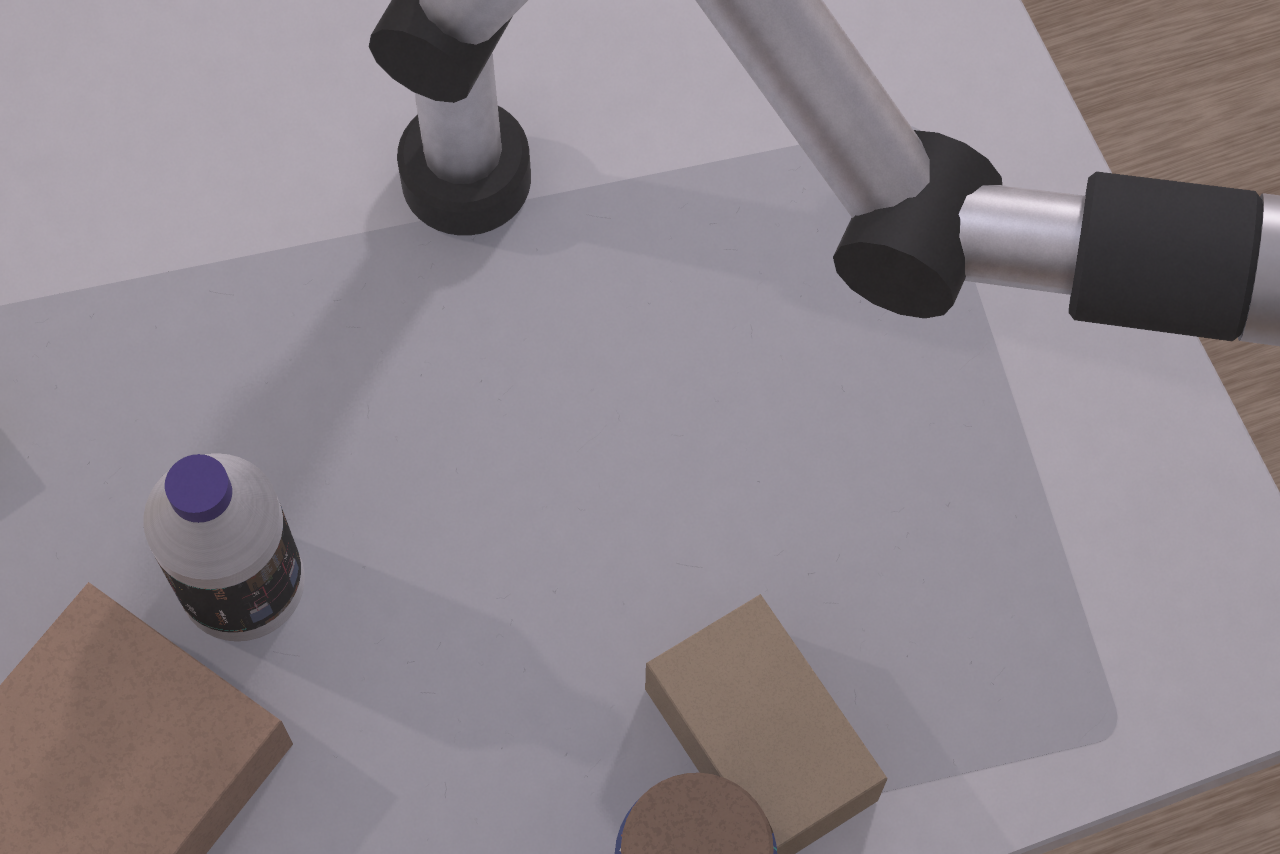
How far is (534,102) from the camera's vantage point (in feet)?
4.280

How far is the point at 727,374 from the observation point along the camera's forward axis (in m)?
1.235

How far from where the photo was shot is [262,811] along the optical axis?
113.5 cm

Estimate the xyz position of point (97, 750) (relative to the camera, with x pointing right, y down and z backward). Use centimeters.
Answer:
(-26.8, 16.0, -110.2)

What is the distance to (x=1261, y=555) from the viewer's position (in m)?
1.195

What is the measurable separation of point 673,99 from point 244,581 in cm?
40.1

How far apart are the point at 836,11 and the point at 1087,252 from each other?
0.431 m

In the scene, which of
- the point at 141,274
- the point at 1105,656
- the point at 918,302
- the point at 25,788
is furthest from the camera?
the point at 141,274

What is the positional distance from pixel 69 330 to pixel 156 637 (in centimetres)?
21.2

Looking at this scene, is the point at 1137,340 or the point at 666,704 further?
the point at 1137,340

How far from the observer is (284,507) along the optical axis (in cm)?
120.2

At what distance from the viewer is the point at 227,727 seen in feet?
3.632

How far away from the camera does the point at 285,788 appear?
3.741 feet

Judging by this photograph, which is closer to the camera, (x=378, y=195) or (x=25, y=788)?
(x=25, y=788)

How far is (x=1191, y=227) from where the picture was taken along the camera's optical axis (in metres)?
0.938

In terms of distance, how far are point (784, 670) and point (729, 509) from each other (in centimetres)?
11.7

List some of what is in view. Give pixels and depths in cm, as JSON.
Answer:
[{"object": "box", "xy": [765, 724], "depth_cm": 110.7}]

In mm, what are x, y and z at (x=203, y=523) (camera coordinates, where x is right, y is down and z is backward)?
(-209, 46, -1067)
